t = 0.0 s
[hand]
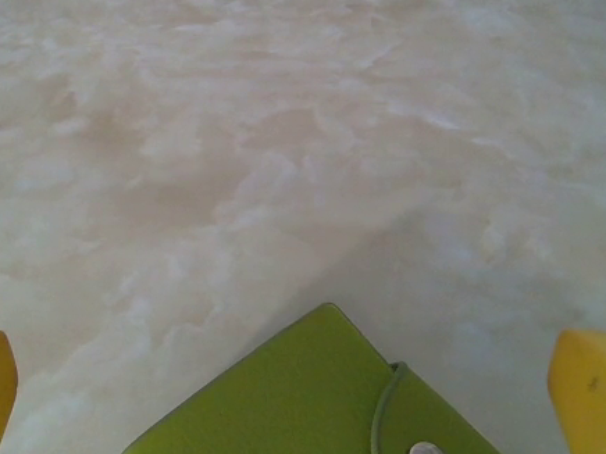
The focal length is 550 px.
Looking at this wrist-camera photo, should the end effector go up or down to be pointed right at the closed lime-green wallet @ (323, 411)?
down
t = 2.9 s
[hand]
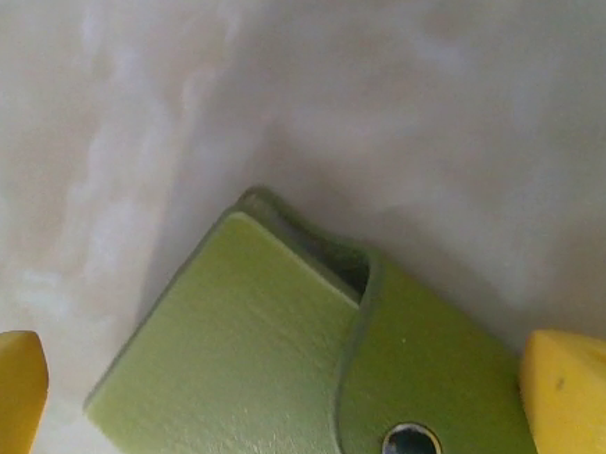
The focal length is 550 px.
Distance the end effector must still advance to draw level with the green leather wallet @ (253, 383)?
0.5 centimetres
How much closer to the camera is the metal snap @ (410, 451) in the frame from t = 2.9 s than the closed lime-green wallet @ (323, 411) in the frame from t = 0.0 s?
5.7 centimetres
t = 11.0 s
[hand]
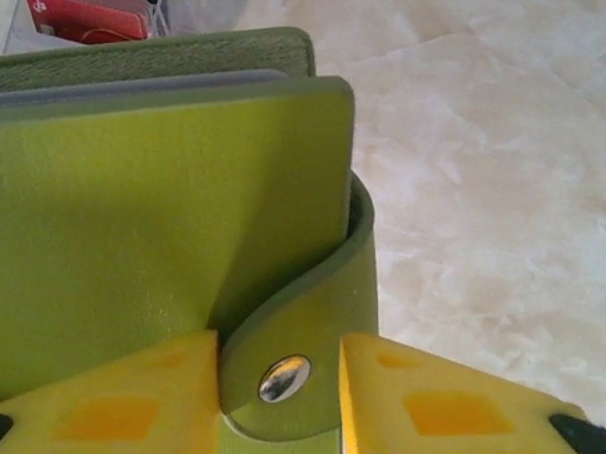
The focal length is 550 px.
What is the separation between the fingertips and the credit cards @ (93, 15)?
28.8 centimetres
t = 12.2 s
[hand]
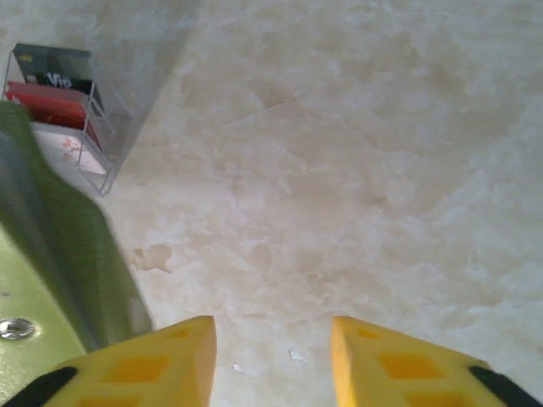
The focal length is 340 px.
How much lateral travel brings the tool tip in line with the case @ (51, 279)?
left: 5.4 centimetres
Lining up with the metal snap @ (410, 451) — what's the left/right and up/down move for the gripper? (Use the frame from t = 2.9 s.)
right: 2.1 centimetres, down: 1.0 centimetres
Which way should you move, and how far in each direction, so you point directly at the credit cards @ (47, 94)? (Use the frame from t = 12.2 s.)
left: 20.7 centimetres, up: 3.3 centimetres
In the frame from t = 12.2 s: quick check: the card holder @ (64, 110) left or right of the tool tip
left
